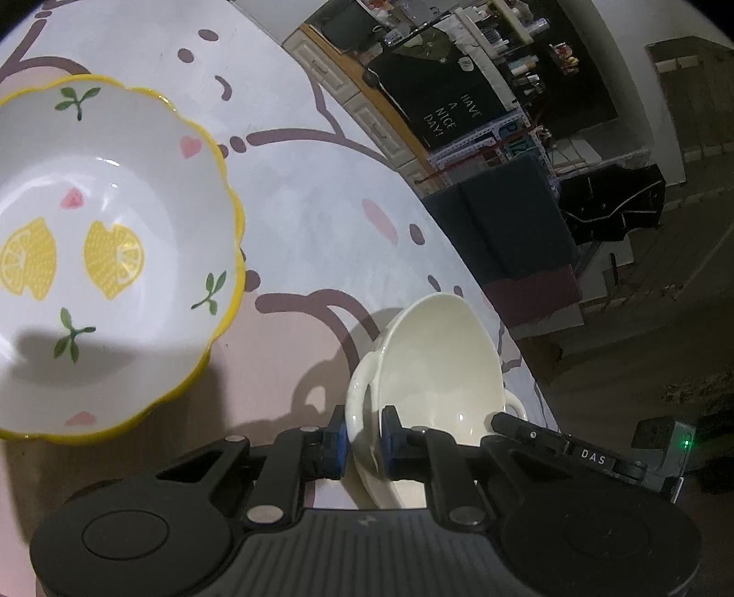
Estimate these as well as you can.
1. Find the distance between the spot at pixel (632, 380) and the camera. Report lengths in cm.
226.7 centimeters.
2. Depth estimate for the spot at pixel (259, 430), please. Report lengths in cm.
16.9 centimeters.
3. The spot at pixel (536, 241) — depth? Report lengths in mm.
949 millimeters.
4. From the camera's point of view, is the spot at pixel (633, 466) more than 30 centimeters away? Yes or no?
No.
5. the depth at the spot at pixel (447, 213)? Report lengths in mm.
1015 millimeters.
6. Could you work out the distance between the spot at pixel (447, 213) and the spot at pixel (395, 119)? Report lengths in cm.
97.0 centimeters.
